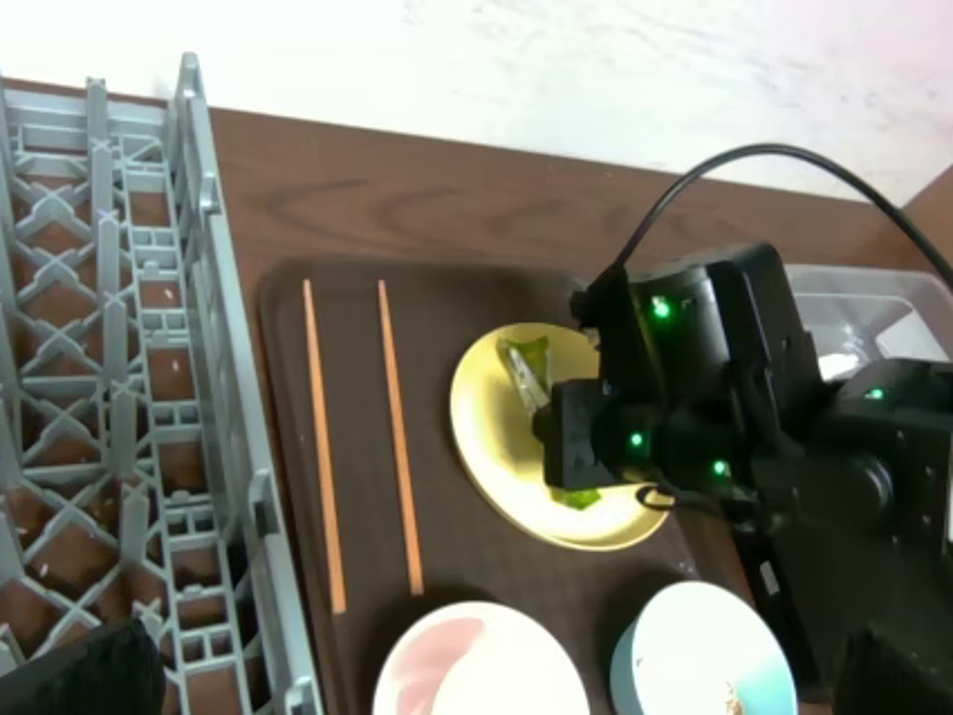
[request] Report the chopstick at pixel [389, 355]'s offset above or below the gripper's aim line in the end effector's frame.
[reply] down 0.125 m
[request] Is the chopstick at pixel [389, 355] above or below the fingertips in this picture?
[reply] above
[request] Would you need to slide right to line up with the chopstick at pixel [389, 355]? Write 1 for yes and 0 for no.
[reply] 0
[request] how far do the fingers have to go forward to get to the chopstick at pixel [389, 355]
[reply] ~0.409 m
